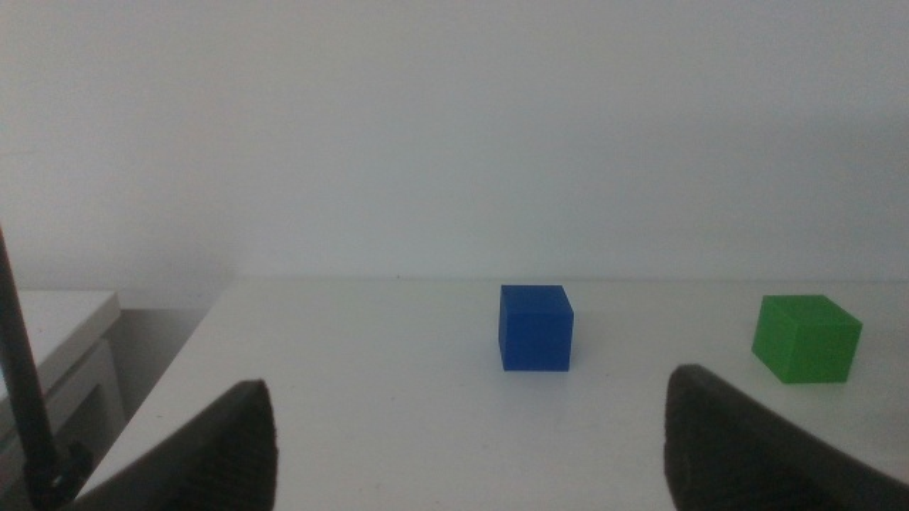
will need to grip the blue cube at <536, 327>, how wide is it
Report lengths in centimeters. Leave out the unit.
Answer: 5.6
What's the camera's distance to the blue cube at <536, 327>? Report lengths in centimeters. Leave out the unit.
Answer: 48.4
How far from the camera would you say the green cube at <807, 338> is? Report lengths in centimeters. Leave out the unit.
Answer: 47.1
